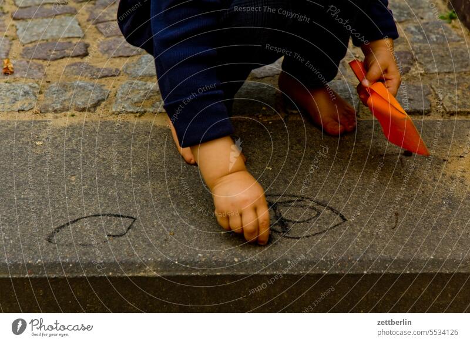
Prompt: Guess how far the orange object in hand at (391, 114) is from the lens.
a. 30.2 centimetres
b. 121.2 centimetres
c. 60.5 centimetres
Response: b. 121.2 centimetres

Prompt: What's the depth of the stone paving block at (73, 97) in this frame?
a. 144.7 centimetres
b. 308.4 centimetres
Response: a. 144.7 centimetres

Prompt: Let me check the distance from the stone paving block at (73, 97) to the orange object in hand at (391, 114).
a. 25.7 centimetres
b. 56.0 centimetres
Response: b. 56.0 centimetres

